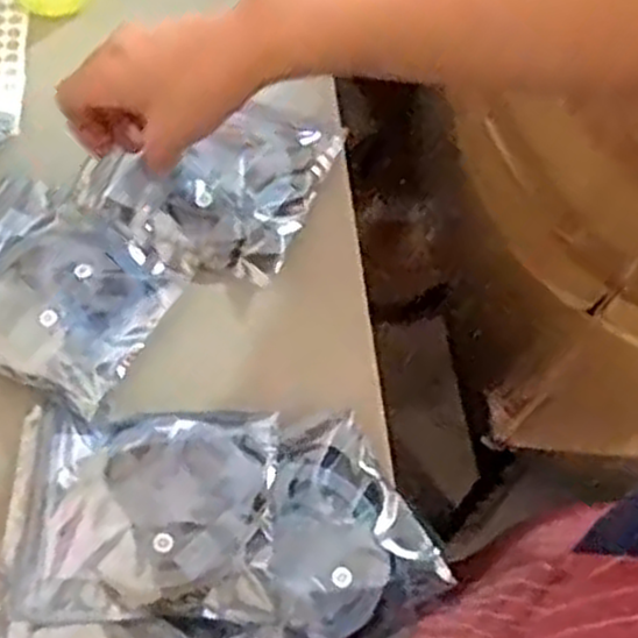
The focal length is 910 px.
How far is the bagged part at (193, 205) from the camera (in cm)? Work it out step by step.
Edges: (74, 191), (318, 191)
Actual span ≈ 15.8 cm
Apparent span = 318 - 74 = 244 px
Depth = focal length * actual span / apparent span = 910 * 15.8 / 244 = 58.9 cm
